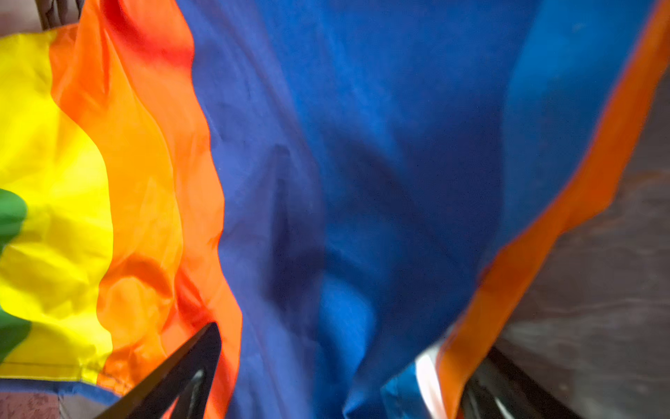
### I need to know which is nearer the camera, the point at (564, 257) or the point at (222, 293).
point at (564, 257)

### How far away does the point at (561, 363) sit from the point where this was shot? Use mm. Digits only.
78

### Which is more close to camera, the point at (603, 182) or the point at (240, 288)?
point at (603, 182)

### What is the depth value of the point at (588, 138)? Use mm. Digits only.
70

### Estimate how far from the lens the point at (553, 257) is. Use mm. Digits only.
77

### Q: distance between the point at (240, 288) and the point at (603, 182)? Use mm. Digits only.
154

